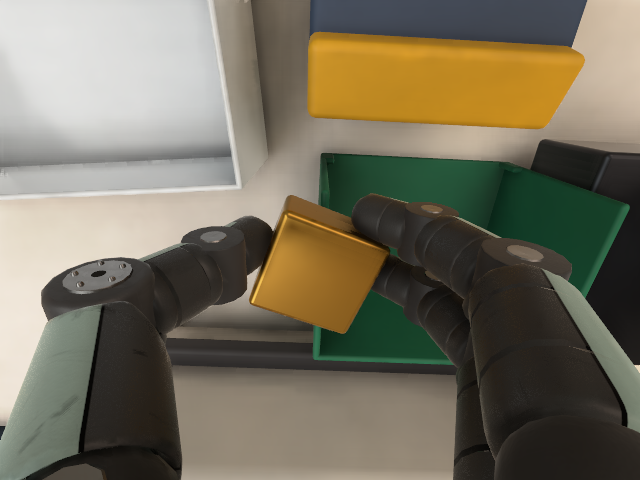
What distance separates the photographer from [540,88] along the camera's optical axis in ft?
0.534

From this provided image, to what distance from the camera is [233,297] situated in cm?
12.5

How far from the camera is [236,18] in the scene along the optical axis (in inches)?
7.76

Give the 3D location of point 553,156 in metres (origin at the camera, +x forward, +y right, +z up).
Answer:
(0.241, 0.181, 0.065)

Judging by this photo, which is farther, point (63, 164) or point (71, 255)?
point (71, 255)

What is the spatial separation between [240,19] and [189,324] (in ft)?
1.056

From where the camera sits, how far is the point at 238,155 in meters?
0.189

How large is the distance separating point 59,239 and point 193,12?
10.50 inches

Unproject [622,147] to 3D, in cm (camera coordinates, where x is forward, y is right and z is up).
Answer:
(22.3, 21.8, 6.7)

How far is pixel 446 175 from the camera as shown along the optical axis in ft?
0.974

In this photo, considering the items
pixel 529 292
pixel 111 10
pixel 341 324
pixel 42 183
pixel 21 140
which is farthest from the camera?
pixel 21 140

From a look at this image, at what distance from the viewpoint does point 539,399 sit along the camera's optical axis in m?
0.048

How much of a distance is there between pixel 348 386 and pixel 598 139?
0.329 m

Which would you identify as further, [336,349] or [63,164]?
[63,164]

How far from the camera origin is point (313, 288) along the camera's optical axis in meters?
0.144

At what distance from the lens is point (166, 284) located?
0.322 feet

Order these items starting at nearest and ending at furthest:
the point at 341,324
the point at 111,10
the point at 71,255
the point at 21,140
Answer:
the point at 341,324 → the point at 111,10 → the point at 21,140 → the point at 71,255

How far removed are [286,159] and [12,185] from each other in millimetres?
205

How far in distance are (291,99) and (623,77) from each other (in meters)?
0.286

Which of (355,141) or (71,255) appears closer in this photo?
(355,141)

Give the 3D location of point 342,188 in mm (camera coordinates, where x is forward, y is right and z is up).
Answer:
(302, 22, 50)

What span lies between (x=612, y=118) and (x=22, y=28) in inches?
19.94

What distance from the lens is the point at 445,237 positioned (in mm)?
107
